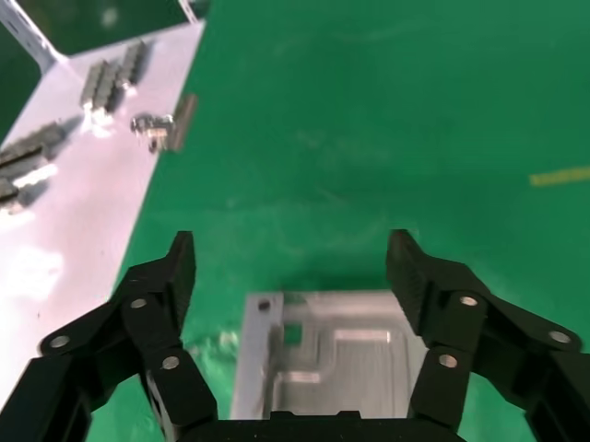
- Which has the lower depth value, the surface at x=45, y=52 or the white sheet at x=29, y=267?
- The white sheet at x=29, y=267
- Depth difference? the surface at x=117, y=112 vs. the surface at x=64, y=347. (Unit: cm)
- 54.8 centimetres
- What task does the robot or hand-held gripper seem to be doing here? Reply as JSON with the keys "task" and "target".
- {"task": "reaching to pick up or place a part", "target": "silver metal plate-like part"}
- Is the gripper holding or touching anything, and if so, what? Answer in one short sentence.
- The gripper's fingers are open and do not appear to be gripping anything.
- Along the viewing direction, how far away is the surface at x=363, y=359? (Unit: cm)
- 22.7 centimetres
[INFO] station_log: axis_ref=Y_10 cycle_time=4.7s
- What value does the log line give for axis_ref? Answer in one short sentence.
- The log line gives axis_ref as Y_10.
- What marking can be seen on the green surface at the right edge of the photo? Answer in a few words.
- A short yellow stripe
